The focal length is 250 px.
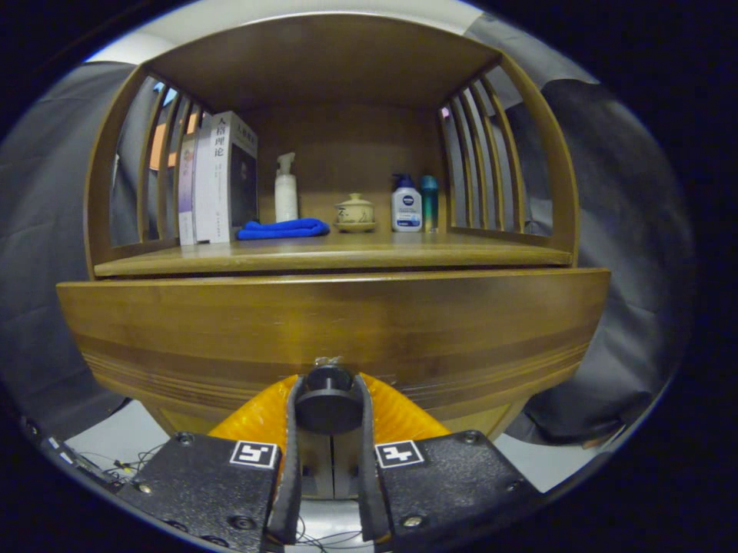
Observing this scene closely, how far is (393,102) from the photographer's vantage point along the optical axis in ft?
1.43

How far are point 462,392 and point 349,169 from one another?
49.9 cm

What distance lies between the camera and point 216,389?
150 millimetres

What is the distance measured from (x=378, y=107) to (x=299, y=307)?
57.0cm

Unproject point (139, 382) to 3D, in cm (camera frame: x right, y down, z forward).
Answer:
(-22.4, 12.4, 14.0)

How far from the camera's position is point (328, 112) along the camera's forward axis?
0.44 meters

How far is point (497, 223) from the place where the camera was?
0.35 meters

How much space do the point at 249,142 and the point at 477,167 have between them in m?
0.43

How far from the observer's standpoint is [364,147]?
18.68 inches

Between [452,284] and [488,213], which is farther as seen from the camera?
[488,213]

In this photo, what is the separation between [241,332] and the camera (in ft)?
0.49

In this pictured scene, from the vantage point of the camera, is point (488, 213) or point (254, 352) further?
point (488, 213)

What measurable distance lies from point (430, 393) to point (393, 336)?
75 millimetres

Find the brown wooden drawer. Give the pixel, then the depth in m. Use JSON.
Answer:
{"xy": [334, 330], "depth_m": 0.157}

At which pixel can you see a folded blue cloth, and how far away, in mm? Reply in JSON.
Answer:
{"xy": [283, 227], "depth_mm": 360}

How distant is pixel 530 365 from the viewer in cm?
19.4

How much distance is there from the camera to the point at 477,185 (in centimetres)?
39.7

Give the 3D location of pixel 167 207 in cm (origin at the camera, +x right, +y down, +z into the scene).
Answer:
(-31.9, -13.3, 28.6)

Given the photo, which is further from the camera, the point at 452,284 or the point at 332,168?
the point at 332,168
